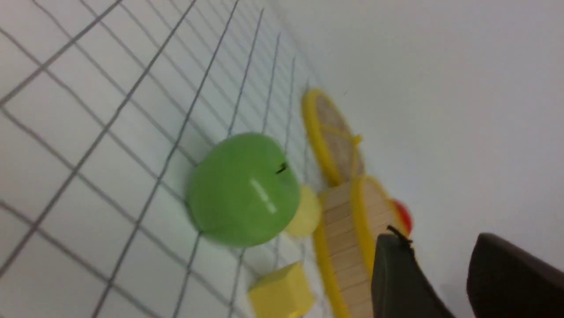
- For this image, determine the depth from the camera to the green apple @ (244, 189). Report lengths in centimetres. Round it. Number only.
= 26
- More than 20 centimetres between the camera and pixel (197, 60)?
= yep
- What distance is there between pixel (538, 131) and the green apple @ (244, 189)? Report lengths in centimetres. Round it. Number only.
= 78
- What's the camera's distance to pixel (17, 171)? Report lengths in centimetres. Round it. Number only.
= 19
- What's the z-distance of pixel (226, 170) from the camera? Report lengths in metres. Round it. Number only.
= 0.26
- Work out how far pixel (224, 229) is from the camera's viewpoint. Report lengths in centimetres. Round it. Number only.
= 27
